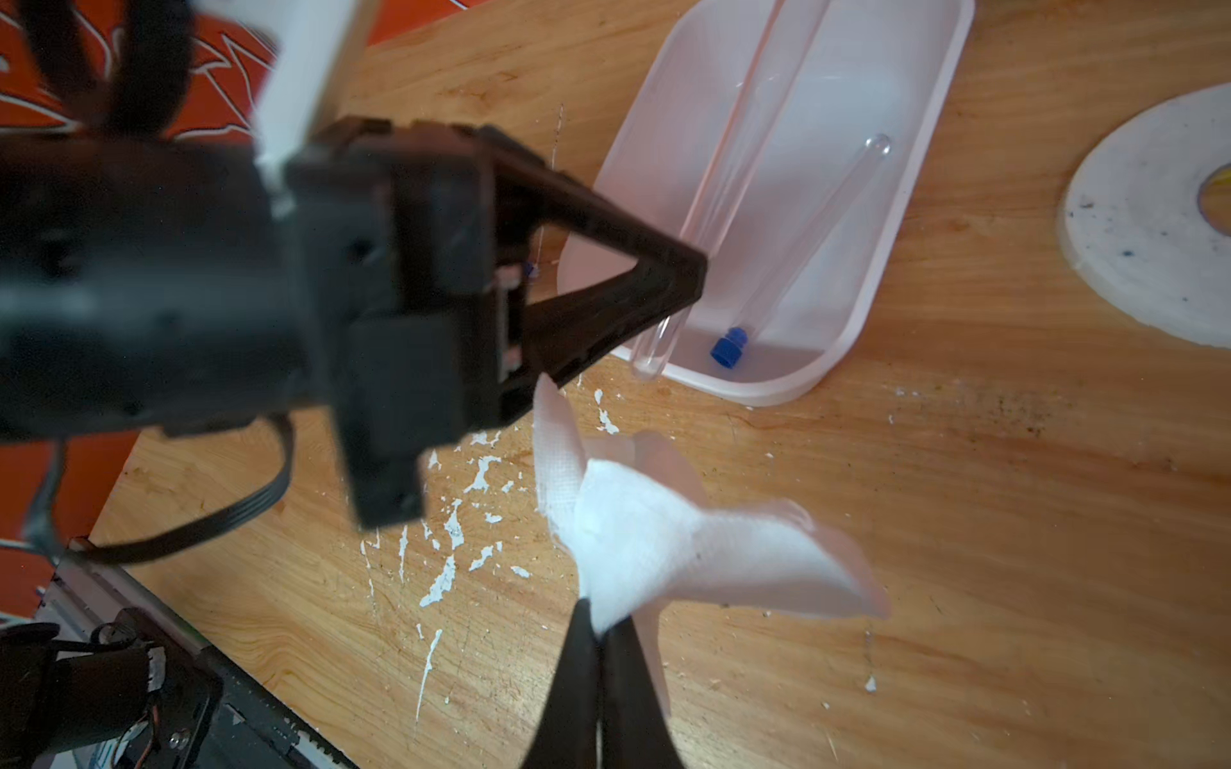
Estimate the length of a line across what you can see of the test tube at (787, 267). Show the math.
True size: about 16.6 cm
Edges: (719, 363), (884, 135)
Apparent size = sqrt((884 - 719)^2 + (363 - 135)^2) = 281 px
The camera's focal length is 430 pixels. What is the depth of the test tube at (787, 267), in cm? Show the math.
Depth = focal length * true size / apparent size = 430 * 16.6 / 281 = 25.4 cm
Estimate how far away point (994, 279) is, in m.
0.22
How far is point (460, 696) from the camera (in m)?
0.27
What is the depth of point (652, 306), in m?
0.15
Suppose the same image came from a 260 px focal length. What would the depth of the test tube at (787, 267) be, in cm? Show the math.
Depth = focal length * true size / apparent size = 260 * 16.6 / 281 = 15.4 cm
